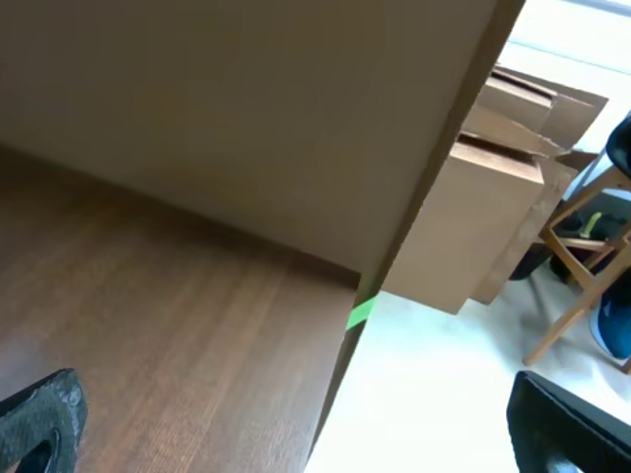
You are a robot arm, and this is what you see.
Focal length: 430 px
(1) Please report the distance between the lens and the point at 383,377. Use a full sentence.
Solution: The point at 383,377 lies at roughly 1.44m from the camera.
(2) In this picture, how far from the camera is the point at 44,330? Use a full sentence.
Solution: The depth at the point at 44,330 is 0.42m.
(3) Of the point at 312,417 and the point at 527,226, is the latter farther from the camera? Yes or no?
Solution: Yes.
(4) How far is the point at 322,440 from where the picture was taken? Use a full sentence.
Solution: The point at 322,440 is at a depth of 1.23m.
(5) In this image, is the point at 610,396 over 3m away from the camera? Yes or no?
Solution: No.
